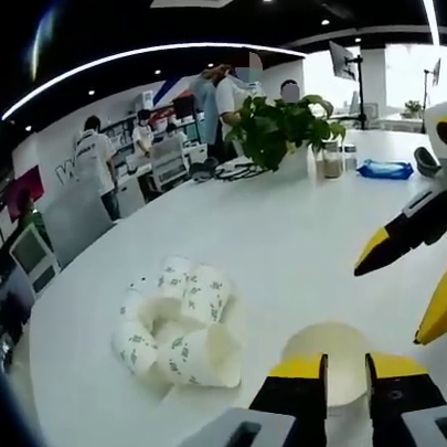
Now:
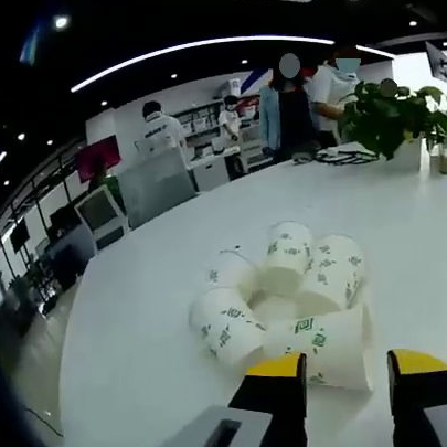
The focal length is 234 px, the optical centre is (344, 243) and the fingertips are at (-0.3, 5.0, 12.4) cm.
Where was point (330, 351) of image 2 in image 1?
[192, 359]
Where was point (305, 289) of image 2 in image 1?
[182, 314]
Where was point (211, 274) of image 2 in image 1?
[121, 309]
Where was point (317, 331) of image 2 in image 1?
[183, 346]
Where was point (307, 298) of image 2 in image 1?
[185, 320]
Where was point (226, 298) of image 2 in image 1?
[130, 328]
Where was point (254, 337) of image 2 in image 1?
[151, 355]
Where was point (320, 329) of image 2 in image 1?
[185, 344]
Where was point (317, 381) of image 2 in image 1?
[193, 382]
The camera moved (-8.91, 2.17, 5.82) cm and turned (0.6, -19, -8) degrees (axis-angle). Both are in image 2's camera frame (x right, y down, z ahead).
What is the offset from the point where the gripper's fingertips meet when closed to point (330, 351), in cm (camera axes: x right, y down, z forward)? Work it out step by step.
Same point in image 1: (192, 359)
Lens distortion: too large to triangulate
Depth ≈ 15.3 cm
Right of the camera ≈ -1.0 cm
Down from the camera ≈ 7.7 cm
From the fingertips = (right, down, depth) - fingertips = (-1.0, 7.7, 15.3) - (-0.3, 5.0, 12.4) = (-0.7, 2.7, 2.9) cm
Is that point where the fingertips would close? no
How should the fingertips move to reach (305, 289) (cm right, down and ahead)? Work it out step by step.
Same point in image 1: (182, 314)
Lens distortion: too large to triangulate
Depth ≈ 22.6 cm
Right of the camera ≈ -3.9 cm
Down from the camera ≈ 4.6 cm
From the fingertips = (right, down, depth) - fingertips = (-3.9, 4.6, 22.6) - (-0.3, 5.0, 12.4) = (-3.6, -0.4, 10.2) cm
Is that point where the fingertips would close? no
